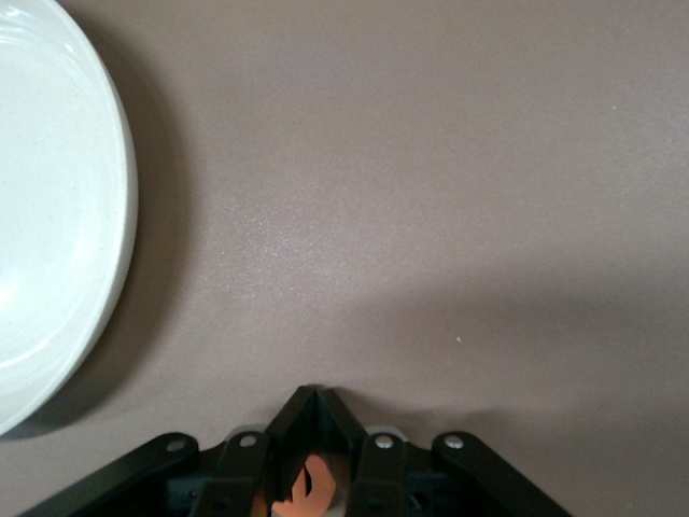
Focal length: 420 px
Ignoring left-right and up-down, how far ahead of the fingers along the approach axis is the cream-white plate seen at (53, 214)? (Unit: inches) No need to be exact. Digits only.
1
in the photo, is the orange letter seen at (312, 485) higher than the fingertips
no
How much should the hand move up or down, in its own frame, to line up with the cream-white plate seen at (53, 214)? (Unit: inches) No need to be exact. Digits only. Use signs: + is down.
-3
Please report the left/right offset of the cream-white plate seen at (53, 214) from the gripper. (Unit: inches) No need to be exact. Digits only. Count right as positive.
-5
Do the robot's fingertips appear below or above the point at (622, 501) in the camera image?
above
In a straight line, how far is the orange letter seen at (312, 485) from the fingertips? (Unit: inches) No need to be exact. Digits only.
3
